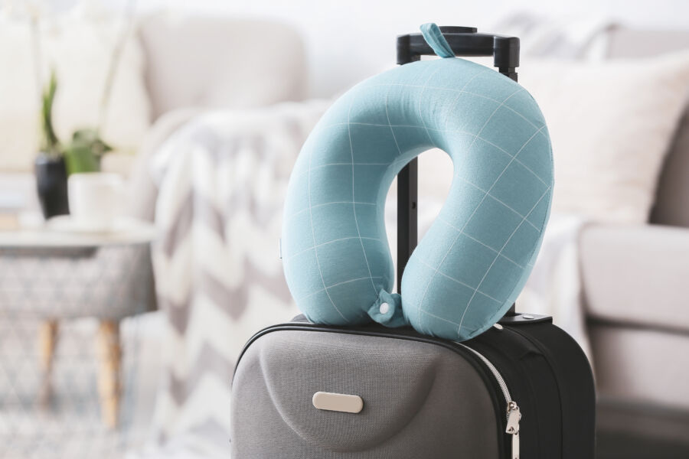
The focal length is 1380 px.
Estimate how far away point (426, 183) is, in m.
2.89
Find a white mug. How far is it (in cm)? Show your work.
Position in the image: (96, 198)
Edges: (67, 190), (123, 205)
Apparent span = √((123 - 67)² + (205 - 190)²) = 58 px
True span ≈ 10.5 cm
Depth = focal length · true span / apparent span = 1380 · 10.5 / 58 = 249.8 cm
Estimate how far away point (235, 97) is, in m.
3.65
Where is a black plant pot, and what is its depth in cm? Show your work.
Position in the image: (51, 185)
Edges: (47, 155), (56, 214)
Apparent span = √((56 - 47)² + (214 - 155)²) = 60 px
True span ≈ 11.3 cm
Depth = focal length · true span / apparent span = 1380 · 11.3 / 60 = 259.9 cm
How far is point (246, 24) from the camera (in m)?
3.75
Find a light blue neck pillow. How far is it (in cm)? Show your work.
Position in the image: (465, 222)
Edges: (325, 323), (509, 79)
Apparent span = √((509 - 325)² + (323 - 79)²) = 306 px
True span ≈ 34.6 cm
Depth = focal length · true span / apparent span = 1380 · 34.6 / 306 = 156.0 cm
